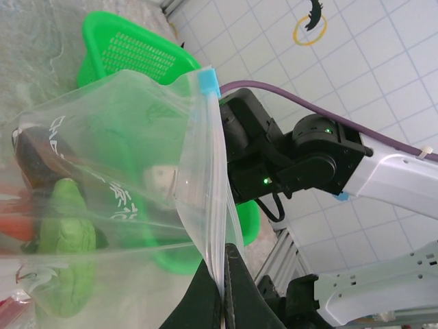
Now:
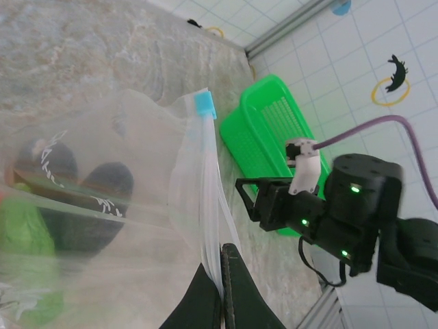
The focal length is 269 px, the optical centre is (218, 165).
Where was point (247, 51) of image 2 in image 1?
[163, 7]
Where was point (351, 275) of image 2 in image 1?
[290, 197]
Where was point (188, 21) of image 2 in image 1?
out of view
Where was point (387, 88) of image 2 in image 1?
[306, 26]
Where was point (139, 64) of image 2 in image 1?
[20, 13]
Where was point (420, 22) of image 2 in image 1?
out of view
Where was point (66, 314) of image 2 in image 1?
out of view
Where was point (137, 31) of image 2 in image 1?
out of view
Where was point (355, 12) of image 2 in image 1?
out of view
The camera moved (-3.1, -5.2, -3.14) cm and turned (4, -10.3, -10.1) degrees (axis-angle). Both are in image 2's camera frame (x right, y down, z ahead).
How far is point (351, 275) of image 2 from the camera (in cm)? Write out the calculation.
In image 1: (290, 197)
Lens distortion: small
With the camera's turn undone = (290, 197) rotated by (-4, 10.3, 10.1) degrees = (337, 237)
Shift in y = 237 − 275 = -38 px
Pixels from centre = 237 − 165 = 72 px
Depth = (focal length × move down − pixels from centre × move ahead) / shift = (269 × (-5.2) − 72 × (-3.14)) / (-38) = (-1398.8 − (-226.08)) / (-38) = -1172.72 / (-38) = 30.9 cm
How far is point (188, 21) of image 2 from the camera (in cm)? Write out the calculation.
In image 1: out of view, so can't triangulate
Estimated depth ≈ 65.6 cm
